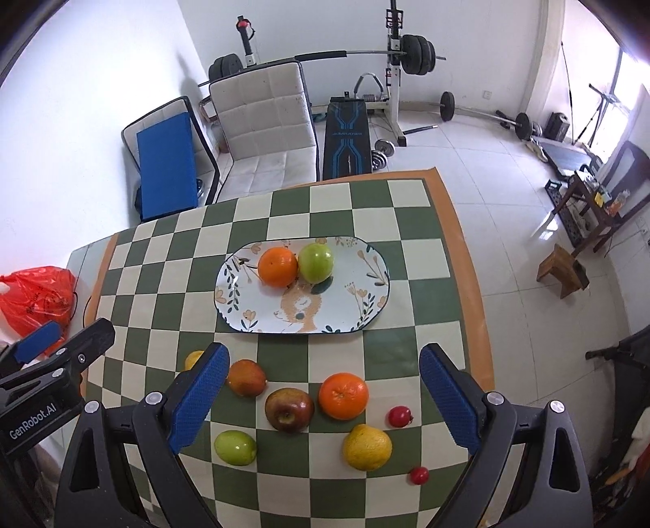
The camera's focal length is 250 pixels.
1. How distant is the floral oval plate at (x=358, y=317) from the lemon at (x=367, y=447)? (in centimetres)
They're about 17.5 centimetres apart.
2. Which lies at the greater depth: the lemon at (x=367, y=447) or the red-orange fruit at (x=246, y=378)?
Looks like the red-orange fruit.
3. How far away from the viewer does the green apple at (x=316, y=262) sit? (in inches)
13.6 inches from the camera.
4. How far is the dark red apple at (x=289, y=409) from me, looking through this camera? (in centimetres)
About 26.2 centimetres.
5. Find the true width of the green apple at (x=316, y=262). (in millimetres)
53 millimetres, roughly.
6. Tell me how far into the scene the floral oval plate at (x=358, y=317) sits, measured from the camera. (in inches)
Looks like 13.5 inches.
